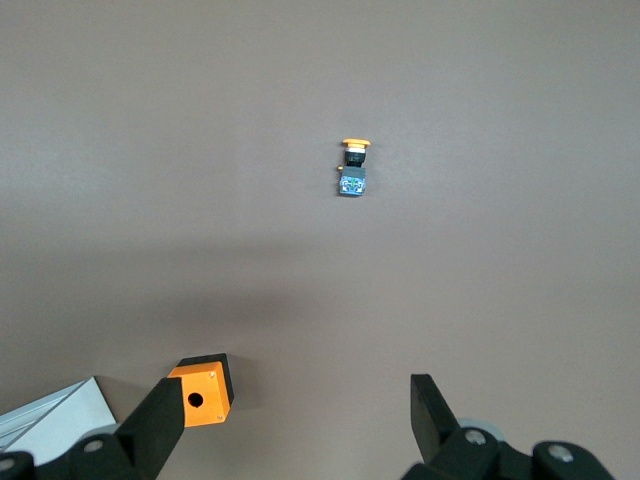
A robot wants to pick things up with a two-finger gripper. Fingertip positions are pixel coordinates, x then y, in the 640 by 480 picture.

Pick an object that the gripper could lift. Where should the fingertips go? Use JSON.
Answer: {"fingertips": [[334, 165], [371, 169]]}

